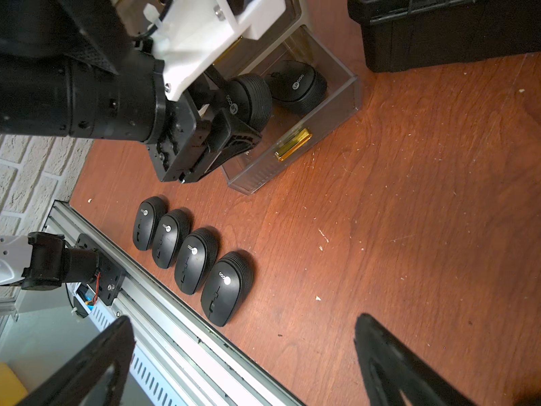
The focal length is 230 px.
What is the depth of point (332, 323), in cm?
26.4
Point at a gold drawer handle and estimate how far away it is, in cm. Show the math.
Pixel: (302, 137)
Edge pixels: (277, 157), (309, 132)
Apparent size = √((309 − 277)² + (157 − 132)²) = 41 px
Actual size ≈ 4.8 cm
Depth = focal length × actual size ÷ apparent size = 230 × 4.8 ÷ 41 = 26.9 cm
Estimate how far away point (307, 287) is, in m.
0.286
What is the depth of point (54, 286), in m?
0.410
